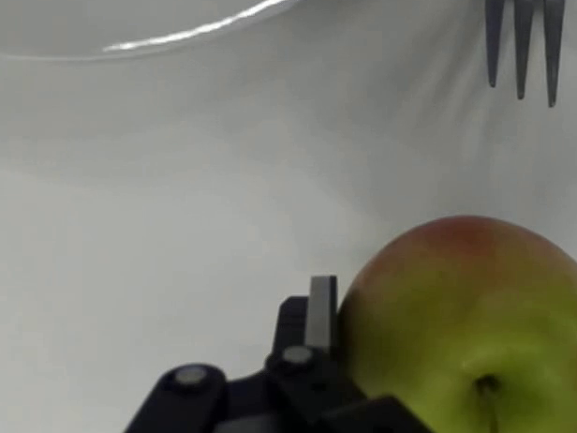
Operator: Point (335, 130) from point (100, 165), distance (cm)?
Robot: 7.0
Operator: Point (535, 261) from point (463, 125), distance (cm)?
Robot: 6.3
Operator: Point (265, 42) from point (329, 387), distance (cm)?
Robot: 11.1
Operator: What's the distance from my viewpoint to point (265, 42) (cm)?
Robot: 18.7
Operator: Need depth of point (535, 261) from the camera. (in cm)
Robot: 14.1
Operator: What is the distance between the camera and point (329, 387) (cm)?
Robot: 11.0
